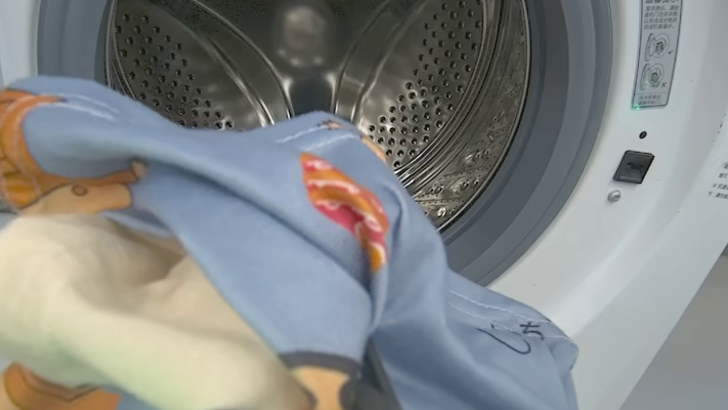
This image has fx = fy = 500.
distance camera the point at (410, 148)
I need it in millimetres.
677
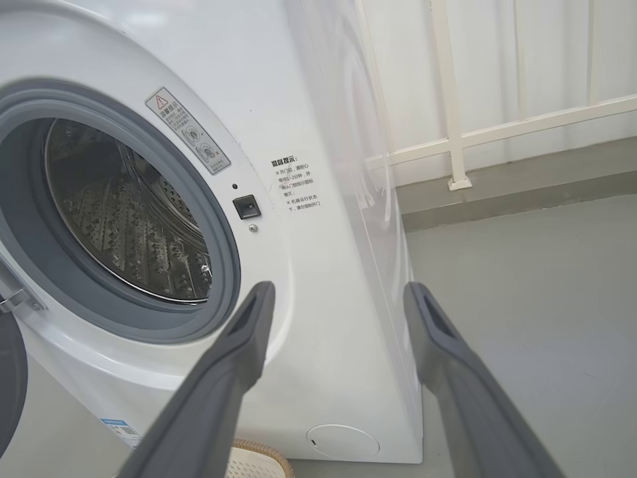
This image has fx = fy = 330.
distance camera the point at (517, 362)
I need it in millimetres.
552
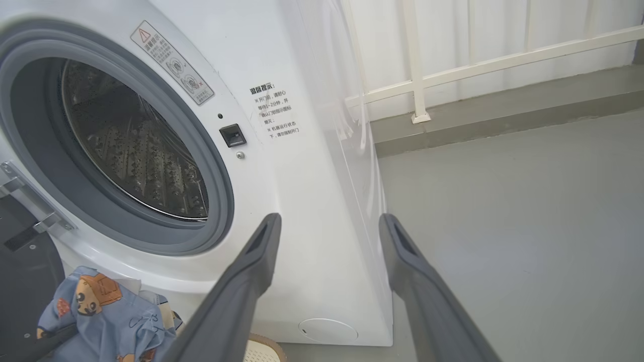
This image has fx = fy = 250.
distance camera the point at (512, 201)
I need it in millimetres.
623
